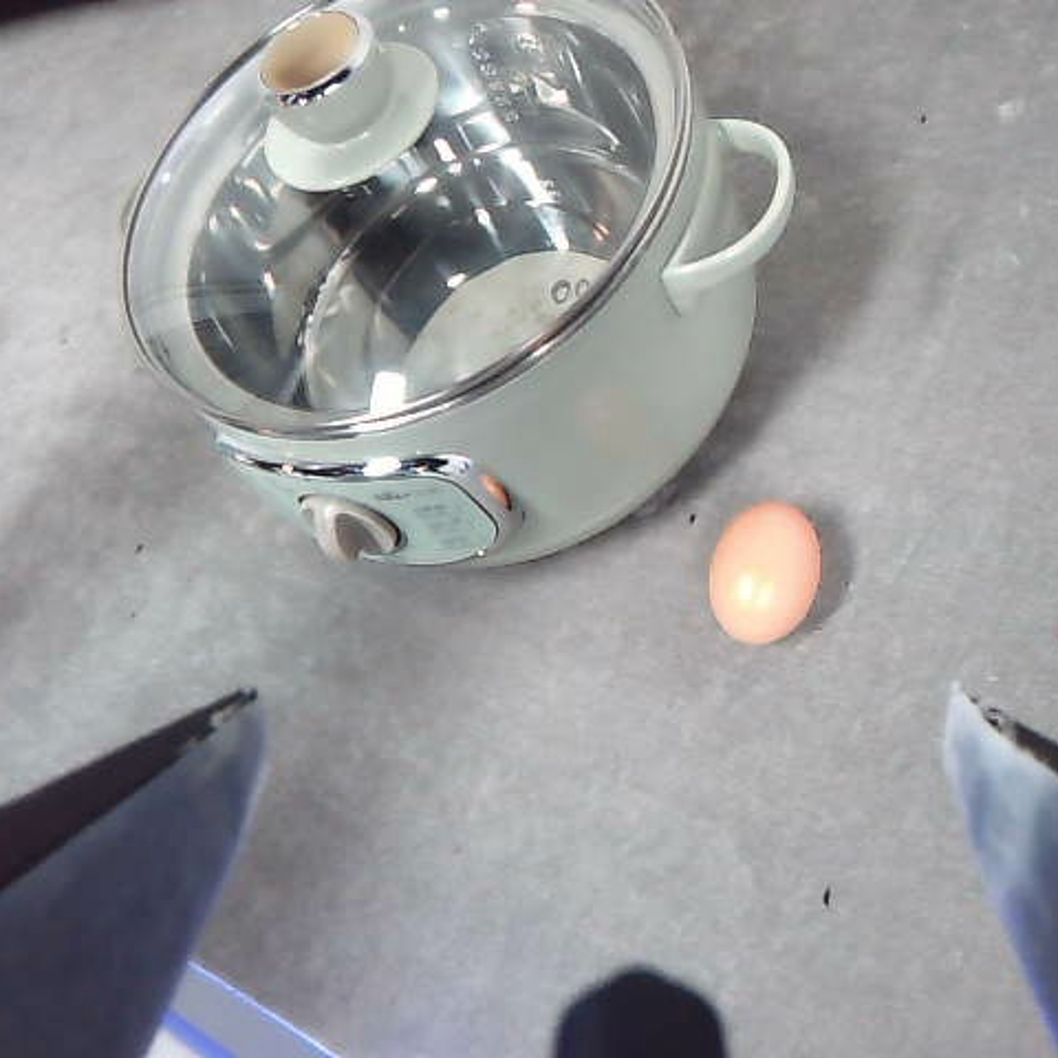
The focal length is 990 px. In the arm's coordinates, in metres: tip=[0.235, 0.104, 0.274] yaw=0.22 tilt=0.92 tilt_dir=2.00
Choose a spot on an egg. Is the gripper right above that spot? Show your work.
Egg: at (765, 571)
Where the gripper would land: (817, 951)
Error right in the picture ≈ -0.003 m
Error up in the picture ≈ 0.128 m
Picture right, in the arm's axes = (cos(yaw), sin(yaw)) = (cos(0.22), sin(0.22)) = (0.976, 0.218)
Picture up, in the arm's axes = (-sin(yaw), cos(yaw)) = (-0.218, 0.976)
Move = error right × picture right + error up × picture up = -0.003 × (0.976, 0.218) + 0.128 × (-0.218, 0.976) = (-0.031, 0.124) m
Goal = tip + move = (0.235, 0.104) + (-0.031, 0.124) = (0.204, 0.228) m
Length of the move = √((-0.031)² + 0.124²) = 0.128 m
Lined up (within 0.02 m)? 0.128 ≥ 0.02, so no
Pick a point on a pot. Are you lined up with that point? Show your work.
Pot: at (633, 419)
Where the gripper would land: (817, 951)
Error right in the picture ≈ -0.044 m
Error up in the picture ≈ 0.177 m
Picture right, in the arm's axes = (cos(yaw), sin(yaw)) = (cos(0.22), sin(0.22)) = (0.976, 0.218)
Picture up, in the arm's axes = (-sin(yaw), cos(yaw)) = (-0.218, 0.976)
Move = error right × picture right + error up × picture up = -0.044 × (0.976, 0.218) + 0.177 × (-0.218, 0.976) = (-0.082, 0.163) m
Goal = tip + move = (0.235, 0.104) + (-0.082, 0.163) = (0.153, 0.267) m
Length of the move = √((-0.082)² + 0.163²) = 0.182 m
Lined up (within 0.02 m)? 0.182 ≥ 0.02, so no
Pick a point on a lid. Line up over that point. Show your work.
Lid: at (413, 199)
Where the gripper would land: (817, 951)
Error right in the picture ≈ -0.151 m
Error up in the picture ≈ 0.322 m
Picture right, in the arm's axes = (cos(yaw), sin(yaw)) = (cos(0.22), sin(0.22)) = (0.976, 0.218)
Picture up, in the arm's axes = (-sin(yaw), cos(yaw)) = (-0.218, 0.976)
Move = error right × picture right + error up × picture up = -0.151 × (0.976, 0.218) + 0.322 × (-0.218, 0.976) = (-0.218, 0.281) m
Goal = tip + move = (0.235, 0.104) + (-0.218, 0.281) = (0.017, 0.385) m
Length of the move = √((-0.218)² + 0.281²) = 0.356 m
Lined up to begin with (within 0.02 m)? 0.356 ≥ 0.02, so no
